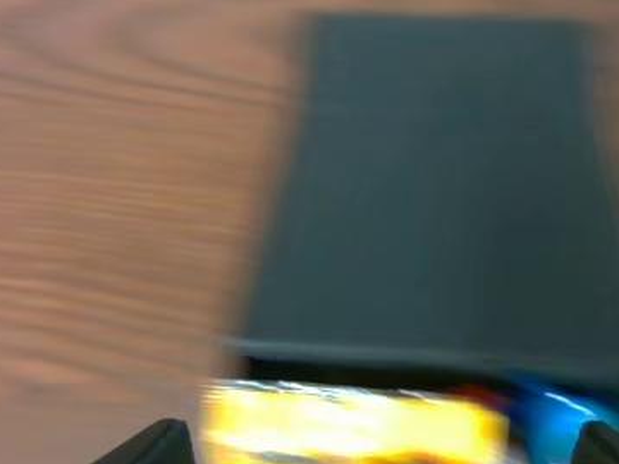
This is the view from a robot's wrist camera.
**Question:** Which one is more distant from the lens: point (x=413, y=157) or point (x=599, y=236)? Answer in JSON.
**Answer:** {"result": "point (x=413, y=157)"}

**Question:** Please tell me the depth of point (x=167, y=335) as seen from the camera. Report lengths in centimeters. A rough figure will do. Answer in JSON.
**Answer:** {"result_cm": 33}

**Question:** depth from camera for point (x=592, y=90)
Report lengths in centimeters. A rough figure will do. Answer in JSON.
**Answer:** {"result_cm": 34}

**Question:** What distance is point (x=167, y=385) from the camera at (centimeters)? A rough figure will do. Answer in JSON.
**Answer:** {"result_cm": 32}

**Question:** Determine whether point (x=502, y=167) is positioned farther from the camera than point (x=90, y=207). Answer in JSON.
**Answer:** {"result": false}

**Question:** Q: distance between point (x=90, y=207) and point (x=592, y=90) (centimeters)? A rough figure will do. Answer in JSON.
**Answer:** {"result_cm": 32}

